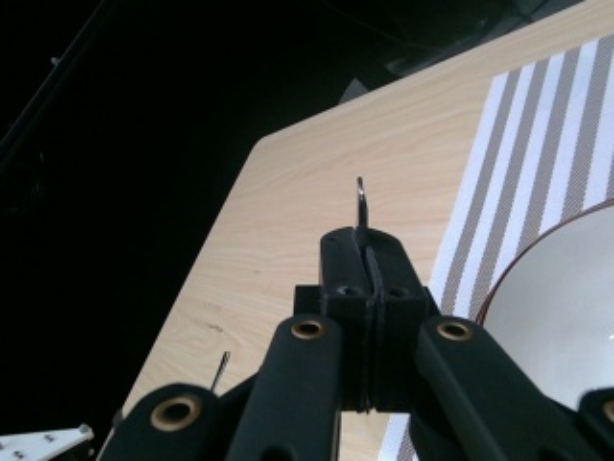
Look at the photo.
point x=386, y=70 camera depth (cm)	167.7
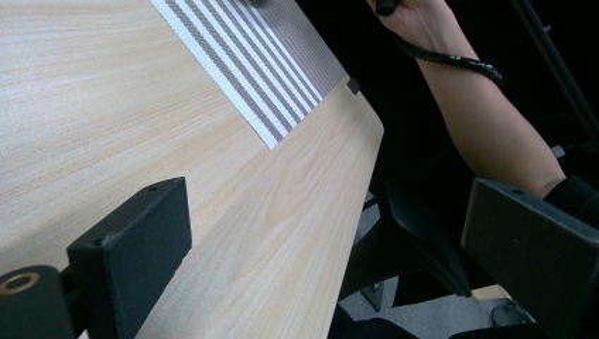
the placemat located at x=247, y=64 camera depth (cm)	25.9
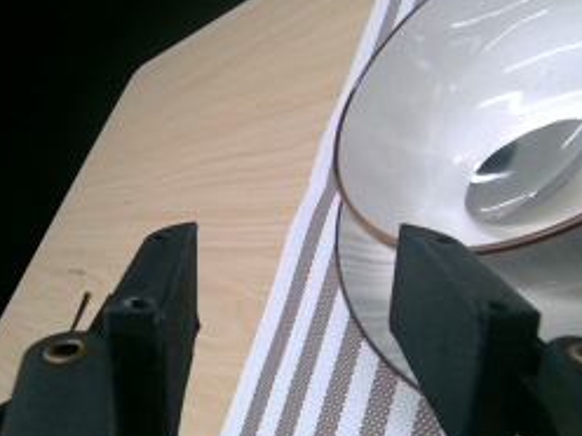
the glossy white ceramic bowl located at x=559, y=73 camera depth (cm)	18.6
